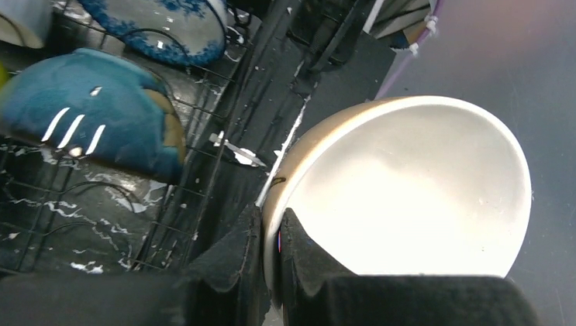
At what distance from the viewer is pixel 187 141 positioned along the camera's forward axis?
1.023ft

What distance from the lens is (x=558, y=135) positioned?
41.8 centimetres

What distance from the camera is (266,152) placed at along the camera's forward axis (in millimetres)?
329

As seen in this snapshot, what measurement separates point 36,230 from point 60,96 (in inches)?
6.42

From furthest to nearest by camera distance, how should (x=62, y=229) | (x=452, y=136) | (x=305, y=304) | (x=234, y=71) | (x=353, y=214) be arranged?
(x=234, y=71) > (x=62, y=229) > (x=353, y=214) > (x=452, y=136) > (x=305, y=304)

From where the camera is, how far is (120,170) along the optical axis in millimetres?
188

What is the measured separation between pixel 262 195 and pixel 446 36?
0.28m

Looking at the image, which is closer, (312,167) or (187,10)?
(312,167)

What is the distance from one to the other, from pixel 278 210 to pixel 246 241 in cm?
1.9

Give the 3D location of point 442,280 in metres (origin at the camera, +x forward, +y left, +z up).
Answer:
(0.034, -0.015, -0.012)

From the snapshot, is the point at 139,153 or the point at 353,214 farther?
the point at 139,153

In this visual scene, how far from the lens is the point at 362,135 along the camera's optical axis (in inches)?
6.05

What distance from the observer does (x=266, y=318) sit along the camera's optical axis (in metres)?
0.31

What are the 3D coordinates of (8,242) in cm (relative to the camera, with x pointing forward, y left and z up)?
(26.7, 23.4, -6.7)

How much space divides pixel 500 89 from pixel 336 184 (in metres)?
0.34

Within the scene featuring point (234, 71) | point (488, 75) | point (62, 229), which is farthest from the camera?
point (488, 75)

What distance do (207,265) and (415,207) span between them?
125 mm

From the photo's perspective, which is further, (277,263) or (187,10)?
(187,10)

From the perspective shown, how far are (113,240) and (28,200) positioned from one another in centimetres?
7.8

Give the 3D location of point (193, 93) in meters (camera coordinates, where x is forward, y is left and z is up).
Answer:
(0.317, 0.090, 0.066)

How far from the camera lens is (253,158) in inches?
12.81

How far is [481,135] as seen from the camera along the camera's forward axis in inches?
5.32

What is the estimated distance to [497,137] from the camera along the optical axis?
13.2 centimetres
